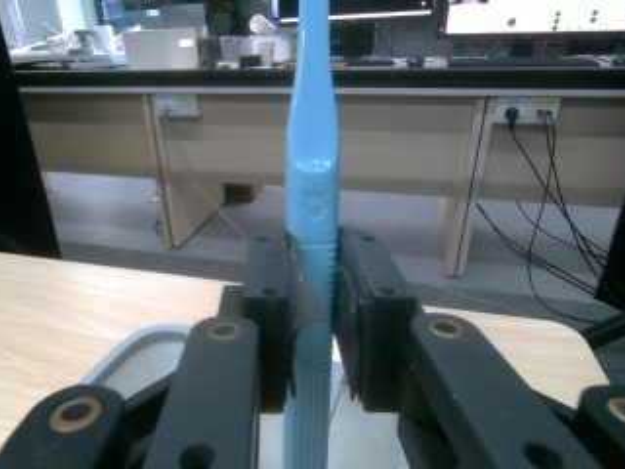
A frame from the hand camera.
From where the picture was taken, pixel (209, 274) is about 161.8 cm away.
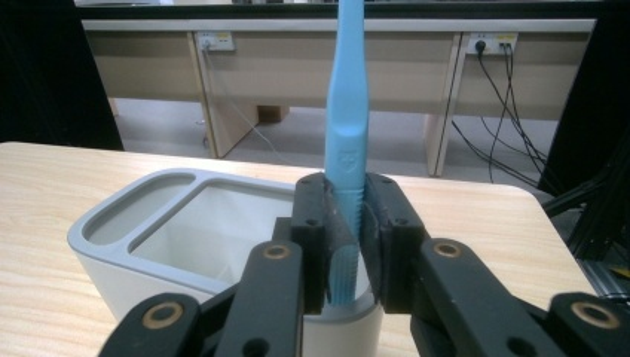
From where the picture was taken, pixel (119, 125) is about 216.3 cm away.
